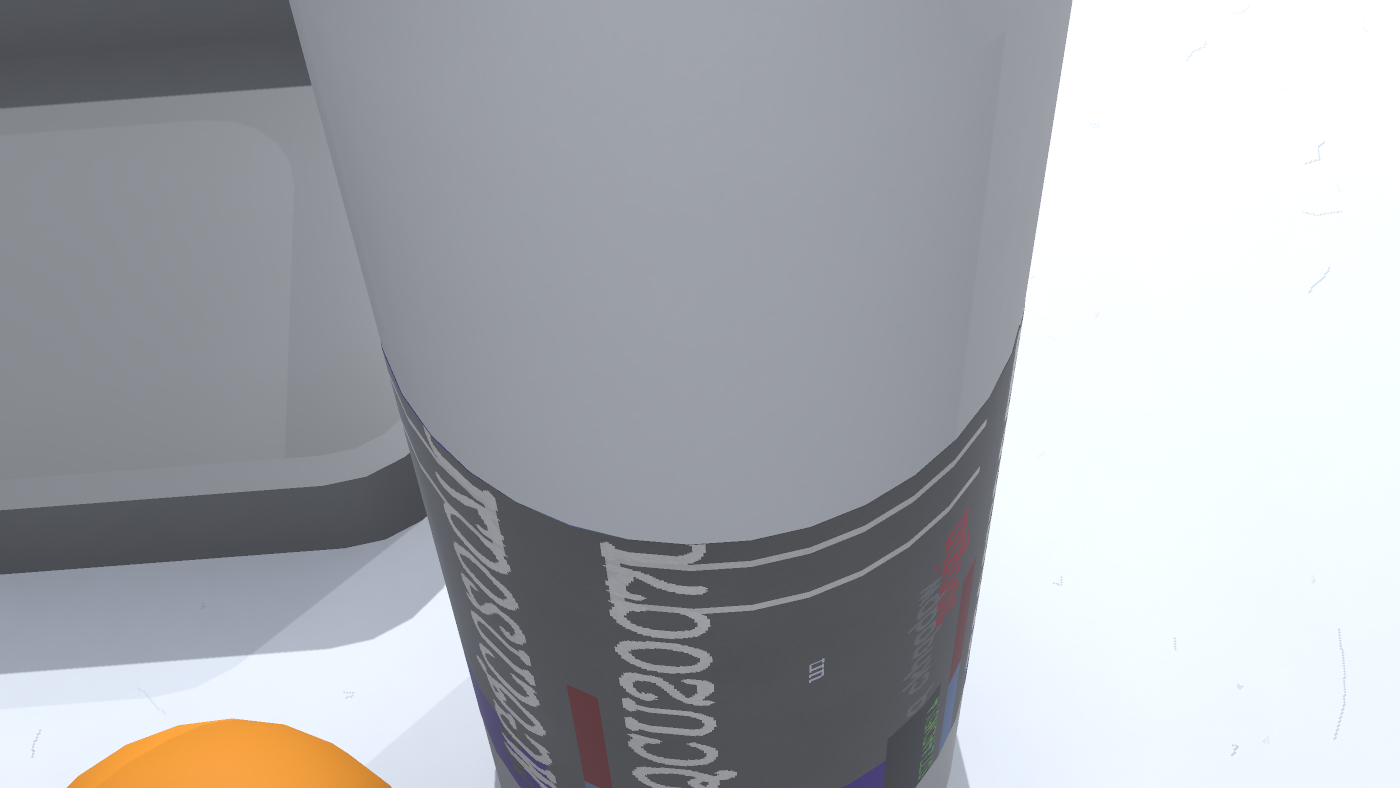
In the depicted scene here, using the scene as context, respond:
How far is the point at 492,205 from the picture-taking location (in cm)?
22.9

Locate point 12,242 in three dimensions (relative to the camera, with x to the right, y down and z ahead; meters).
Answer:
(-0.153, -0.034, 0.499)

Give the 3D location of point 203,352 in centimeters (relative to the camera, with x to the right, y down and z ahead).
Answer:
(-10.6, -0.9, 48.2)

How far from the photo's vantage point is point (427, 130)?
0.22m

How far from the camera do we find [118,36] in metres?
0.52

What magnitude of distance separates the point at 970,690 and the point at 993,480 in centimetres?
12.3

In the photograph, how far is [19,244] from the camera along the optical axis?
49.9cm

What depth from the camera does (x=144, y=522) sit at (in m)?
0.44

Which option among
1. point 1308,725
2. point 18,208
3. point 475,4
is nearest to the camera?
point 475,4

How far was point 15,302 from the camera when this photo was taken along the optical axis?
19.31 inches

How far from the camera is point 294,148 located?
20.13 inches

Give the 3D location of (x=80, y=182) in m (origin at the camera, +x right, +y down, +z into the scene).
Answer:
(-0.140, -0.048, 0.508)

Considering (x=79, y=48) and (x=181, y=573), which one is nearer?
(x=181, y=573)

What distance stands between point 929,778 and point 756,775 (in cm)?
5.9

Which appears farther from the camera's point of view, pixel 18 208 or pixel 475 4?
pixel 18 208

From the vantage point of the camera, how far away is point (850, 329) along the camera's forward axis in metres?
0.25

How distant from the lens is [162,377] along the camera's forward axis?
479 mm

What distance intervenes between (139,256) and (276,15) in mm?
68

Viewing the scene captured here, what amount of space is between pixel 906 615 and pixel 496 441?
0.07 meters

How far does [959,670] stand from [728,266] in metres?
0.15

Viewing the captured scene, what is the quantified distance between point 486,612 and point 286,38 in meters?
0.24

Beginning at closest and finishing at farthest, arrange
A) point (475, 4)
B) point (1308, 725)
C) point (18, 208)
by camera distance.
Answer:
point (475, 4), point (1308, 725), point (18, 208)

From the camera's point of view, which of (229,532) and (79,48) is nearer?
(229,532)
